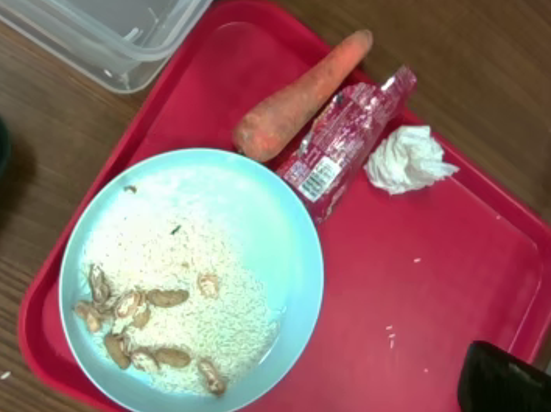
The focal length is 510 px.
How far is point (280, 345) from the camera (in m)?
0.37
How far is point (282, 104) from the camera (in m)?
0.34
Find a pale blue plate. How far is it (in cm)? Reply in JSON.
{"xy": [257, 204], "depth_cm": 36.4}
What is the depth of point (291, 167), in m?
0.37
